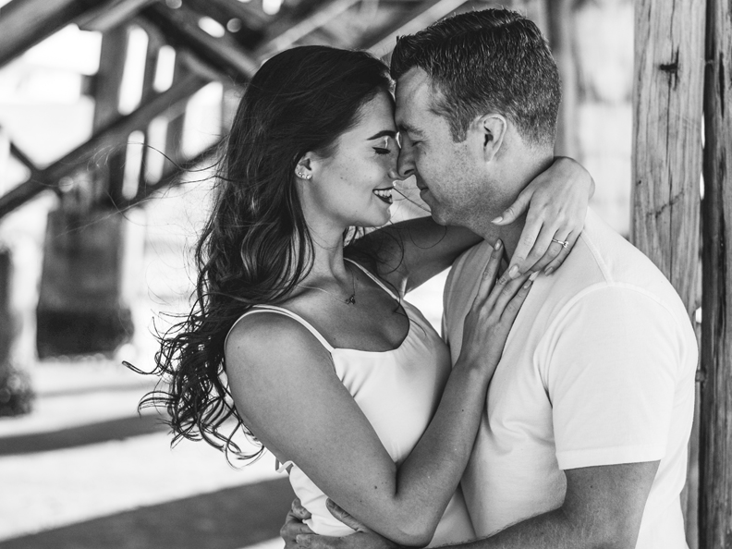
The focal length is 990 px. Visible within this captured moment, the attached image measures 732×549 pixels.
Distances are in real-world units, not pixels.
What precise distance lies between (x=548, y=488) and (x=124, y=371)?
24.2ft

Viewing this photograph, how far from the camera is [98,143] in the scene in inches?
297

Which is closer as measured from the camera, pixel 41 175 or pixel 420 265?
pixel 420 265

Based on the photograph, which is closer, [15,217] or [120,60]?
[120,60]

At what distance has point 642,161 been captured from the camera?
2.29 m

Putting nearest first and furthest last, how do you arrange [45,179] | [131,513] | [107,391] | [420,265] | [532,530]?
[532,530], [420,265], [131,513], [45,179], [107,391]

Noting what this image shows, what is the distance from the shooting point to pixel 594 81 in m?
5.59

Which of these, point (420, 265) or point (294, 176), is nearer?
point (294, 176)

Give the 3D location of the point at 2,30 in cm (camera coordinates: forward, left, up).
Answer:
(540, 195, 130)

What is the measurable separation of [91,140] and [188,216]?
5.42 m

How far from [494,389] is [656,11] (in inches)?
38.1

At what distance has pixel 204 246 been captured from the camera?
7.74 ft

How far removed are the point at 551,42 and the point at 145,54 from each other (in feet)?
17.4

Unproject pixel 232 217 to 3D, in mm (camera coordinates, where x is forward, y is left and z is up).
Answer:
(2265, 304, 129)

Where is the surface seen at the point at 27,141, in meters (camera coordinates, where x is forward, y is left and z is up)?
(28.07, 9.46, 3.70)

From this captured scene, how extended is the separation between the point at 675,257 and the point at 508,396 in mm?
624

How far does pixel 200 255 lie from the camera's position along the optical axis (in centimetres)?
234

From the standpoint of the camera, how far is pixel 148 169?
10020 mm

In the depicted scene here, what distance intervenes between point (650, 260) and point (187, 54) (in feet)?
17.0

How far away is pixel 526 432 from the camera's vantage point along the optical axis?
6.23ft

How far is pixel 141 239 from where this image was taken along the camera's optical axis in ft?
31.2

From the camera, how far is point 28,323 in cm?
702

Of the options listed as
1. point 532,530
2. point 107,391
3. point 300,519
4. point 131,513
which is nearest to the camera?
point 532,530
